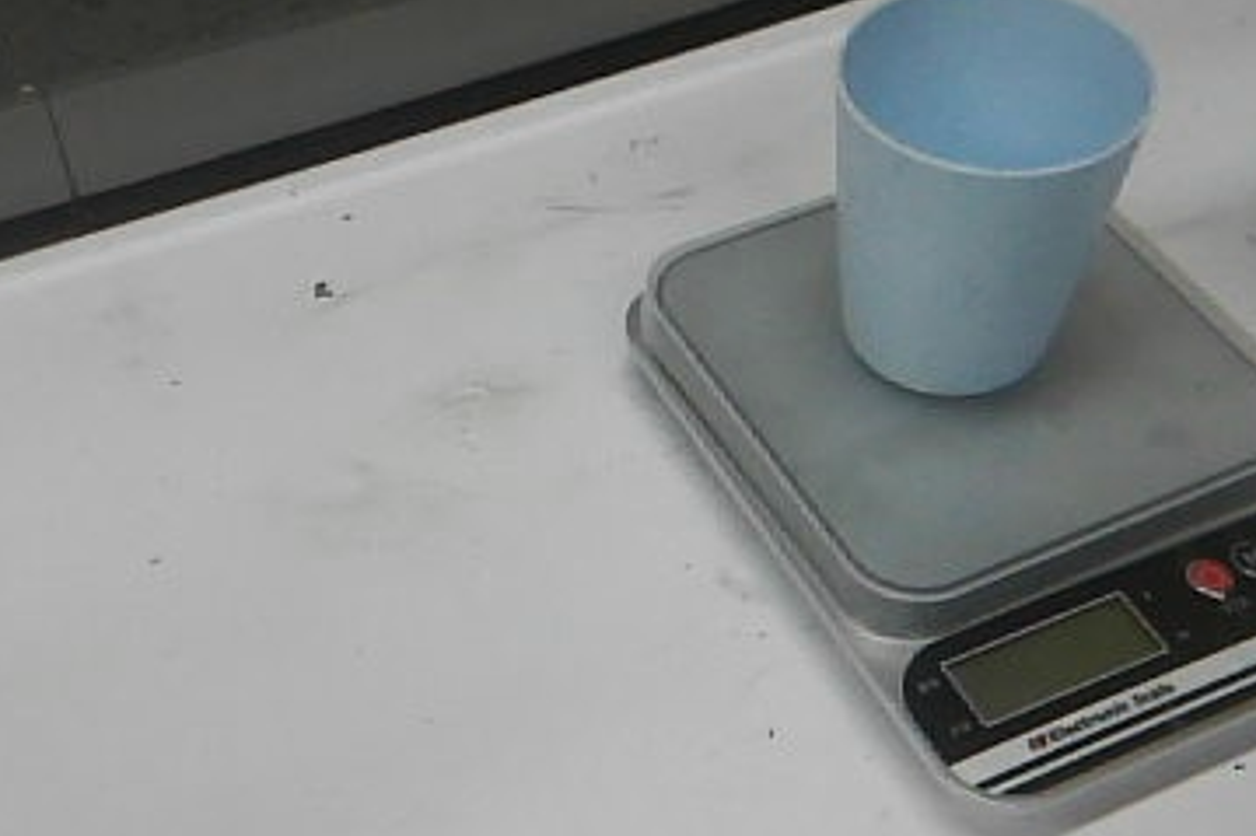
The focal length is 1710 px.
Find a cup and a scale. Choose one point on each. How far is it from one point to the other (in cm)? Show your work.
Cup: at (991, 96), depth ≈ 44.2 cm
Scale: at (1093, 575), depth ≈ 43.9 cm
Difference in the image plane ≈ 12.6 cm
Depth difference = 44.2 − 43.9 = 0.3 cm
Straight-line distance = √(difference in the image plane² + depth difference²) = √(12.6² + 0.3²) = 12.6 cm
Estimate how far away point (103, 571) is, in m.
0.47
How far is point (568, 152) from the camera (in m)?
0.58
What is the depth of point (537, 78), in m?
0.60
